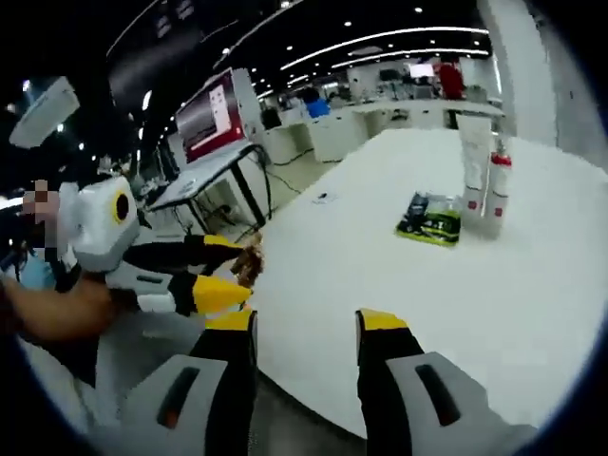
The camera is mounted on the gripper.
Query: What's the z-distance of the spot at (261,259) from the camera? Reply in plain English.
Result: I'd estimate 0.182 meters.
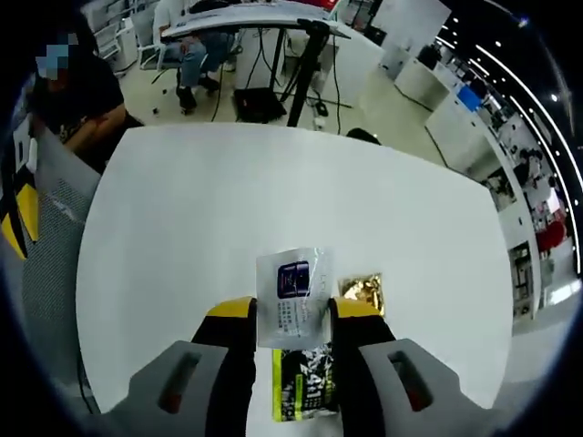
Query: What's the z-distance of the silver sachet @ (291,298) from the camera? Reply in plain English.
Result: I'd estimate 0.112 meters.
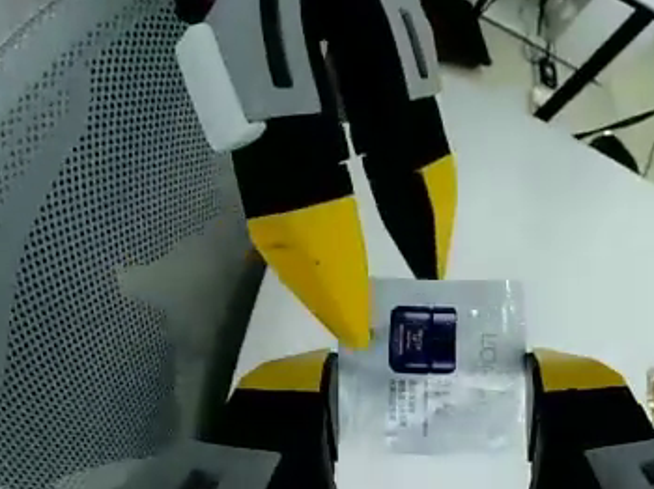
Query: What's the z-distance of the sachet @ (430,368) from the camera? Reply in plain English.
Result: I'd estimate 0.120 meters.
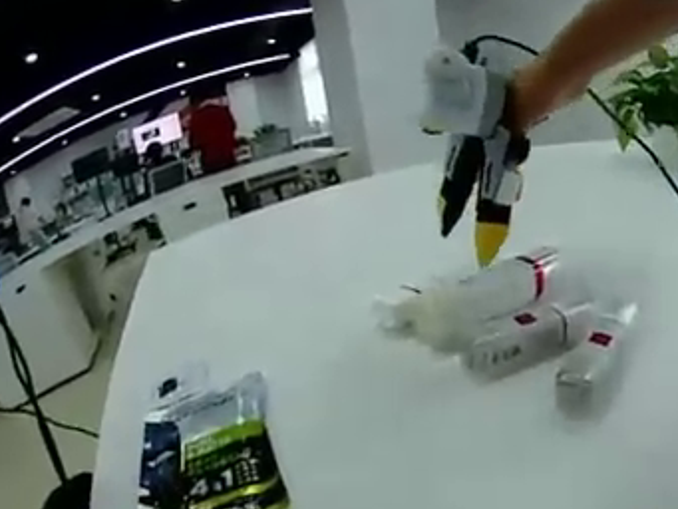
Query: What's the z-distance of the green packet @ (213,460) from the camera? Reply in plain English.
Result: I'd estimate 0.266 meters.
